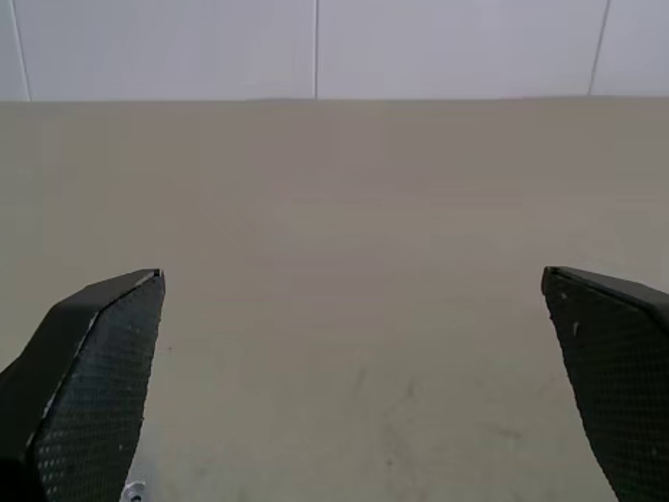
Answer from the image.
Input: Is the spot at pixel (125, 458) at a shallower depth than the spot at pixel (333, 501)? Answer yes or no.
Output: yes
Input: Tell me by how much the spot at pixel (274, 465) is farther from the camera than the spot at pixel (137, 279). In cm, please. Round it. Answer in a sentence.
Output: The depth offset of the spot at pixel (274, 465) relative to the spot at pixel (137, 279) is 11 cm.
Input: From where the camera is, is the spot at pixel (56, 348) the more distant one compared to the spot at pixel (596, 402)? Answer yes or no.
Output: no
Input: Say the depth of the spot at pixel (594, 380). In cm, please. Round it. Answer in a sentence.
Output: Relative to the camera, the spot at pixel (594, 380) sits at a depth of 9 cm.
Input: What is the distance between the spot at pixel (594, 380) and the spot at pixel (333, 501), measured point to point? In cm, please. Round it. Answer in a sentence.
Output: The real-world distance between the spot at pixel (594, 380) and the spot at pixel (333, 501) is approximately 13 cm.
